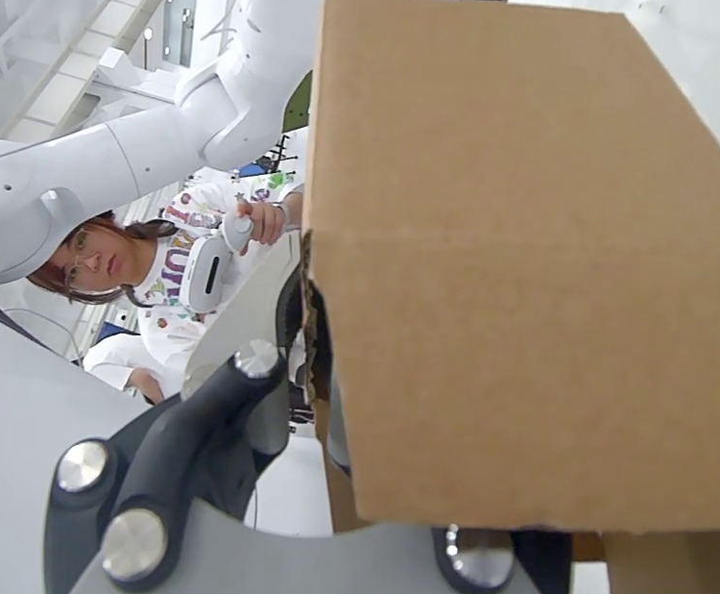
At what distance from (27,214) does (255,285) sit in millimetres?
431

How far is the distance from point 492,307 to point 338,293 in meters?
0.02

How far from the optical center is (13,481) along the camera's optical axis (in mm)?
310

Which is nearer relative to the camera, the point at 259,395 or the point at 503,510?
the point at 503,510

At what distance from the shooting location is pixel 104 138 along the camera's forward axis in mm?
418

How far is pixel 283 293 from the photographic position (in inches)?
4.00

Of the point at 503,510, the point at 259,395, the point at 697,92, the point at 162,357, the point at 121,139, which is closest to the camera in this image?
the point at 503,510

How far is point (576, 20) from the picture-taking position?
0.378ft

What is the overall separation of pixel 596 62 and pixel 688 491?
93 millimetres

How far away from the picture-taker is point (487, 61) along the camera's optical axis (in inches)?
3.94

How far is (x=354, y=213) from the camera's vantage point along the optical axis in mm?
72

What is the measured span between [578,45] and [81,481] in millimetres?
139

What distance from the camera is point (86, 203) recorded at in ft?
1.42

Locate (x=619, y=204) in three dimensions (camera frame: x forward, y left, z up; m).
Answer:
(0.080, -0.045, 0.016)

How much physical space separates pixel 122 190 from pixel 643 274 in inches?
18.93

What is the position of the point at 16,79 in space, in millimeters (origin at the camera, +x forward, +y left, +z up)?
(4390, 3829, 2375)

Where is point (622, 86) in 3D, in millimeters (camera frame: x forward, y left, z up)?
(100, -60, 47)

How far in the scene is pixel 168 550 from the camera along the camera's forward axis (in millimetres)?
59

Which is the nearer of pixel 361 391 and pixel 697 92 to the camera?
pixel 361 391

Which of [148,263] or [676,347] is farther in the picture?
[148,263]

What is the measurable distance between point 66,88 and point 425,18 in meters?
6.21

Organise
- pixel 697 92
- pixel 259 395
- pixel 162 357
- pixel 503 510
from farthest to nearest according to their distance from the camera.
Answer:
pixel 162 357 → pixel 697 92 → pixel 259 395 → pixel 503 510

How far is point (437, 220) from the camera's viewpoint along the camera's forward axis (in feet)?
0.24
